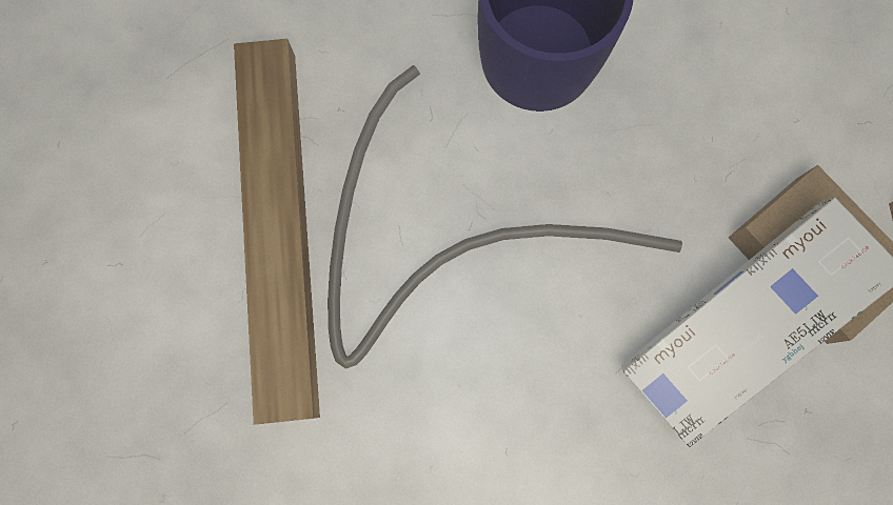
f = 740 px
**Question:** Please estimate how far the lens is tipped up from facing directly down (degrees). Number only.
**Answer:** 11

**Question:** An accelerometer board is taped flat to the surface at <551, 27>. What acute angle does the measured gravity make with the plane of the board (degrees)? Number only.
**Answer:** 90

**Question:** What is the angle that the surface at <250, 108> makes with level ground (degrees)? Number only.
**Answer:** 0

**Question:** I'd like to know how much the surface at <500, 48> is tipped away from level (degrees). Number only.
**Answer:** 90

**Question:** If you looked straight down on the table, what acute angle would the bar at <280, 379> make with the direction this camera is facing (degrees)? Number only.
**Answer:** 6

